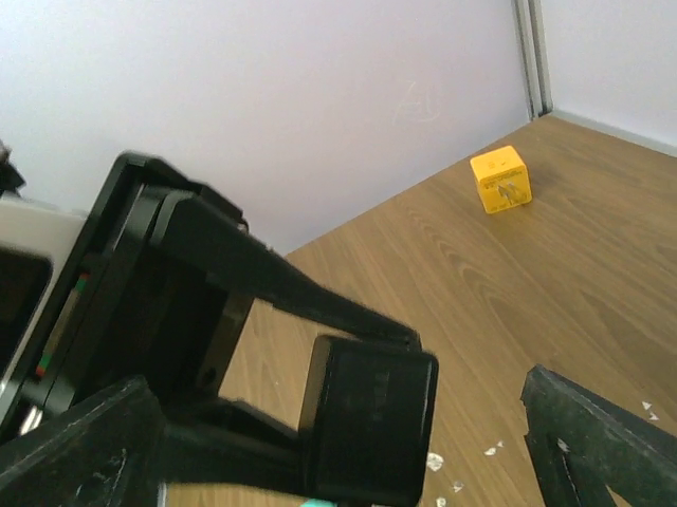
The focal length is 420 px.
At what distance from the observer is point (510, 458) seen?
0.33 meters

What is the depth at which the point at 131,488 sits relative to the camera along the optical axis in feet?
0.27

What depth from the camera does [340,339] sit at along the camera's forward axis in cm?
9.6

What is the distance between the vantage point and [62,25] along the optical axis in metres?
0.51

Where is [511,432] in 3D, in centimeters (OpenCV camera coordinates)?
(14.3, 14.9, 34.4)

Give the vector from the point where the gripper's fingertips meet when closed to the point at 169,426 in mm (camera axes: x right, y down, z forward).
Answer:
(-44, 11, 10)

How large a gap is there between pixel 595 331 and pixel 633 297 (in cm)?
5.2

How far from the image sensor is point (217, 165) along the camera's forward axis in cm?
65.4

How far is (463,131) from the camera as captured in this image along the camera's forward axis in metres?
0.74

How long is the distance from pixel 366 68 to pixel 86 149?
1.418ft

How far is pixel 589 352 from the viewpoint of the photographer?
36.6 centimetres

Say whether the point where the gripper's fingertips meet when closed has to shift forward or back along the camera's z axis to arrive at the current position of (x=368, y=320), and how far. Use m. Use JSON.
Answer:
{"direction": "forward", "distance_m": 0.018}

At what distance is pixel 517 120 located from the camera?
2.470 feet

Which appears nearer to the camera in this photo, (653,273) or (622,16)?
(653,273)

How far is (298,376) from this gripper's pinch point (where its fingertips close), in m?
0.41

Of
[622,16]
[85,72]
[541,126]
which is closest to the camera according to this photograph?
[622,16]

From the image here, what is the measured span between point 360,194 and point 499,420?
0.47m

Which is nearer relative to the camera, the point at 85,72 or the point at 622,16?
the point at 622,16

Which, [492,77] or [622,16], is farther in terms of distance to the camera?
[492,77]

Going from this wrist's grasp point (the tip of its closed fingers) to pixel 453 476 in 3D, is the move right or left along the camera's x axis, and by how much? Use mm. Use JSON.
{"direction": "right", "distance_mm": 92}

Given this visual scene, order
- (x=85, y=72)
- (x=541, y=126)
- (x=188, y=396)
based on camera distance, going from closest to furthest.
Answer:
(x=188, y=396)
(x=85, y=72)
(x=541, y=126)

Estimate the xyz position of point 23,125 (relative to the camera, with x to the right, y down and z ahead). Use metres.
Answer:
(-0.430, -0.177, 0.556)

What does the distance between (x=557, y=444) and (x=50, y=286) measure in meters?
0.13

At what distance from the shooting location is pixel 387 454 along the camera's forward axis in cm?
9.0

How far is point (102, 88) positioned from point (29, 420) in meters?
0.57

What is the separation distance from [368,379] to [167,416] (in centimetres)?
5.9

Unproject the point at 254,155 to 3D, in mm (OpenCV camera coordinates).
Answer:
(-137, -159, 662)
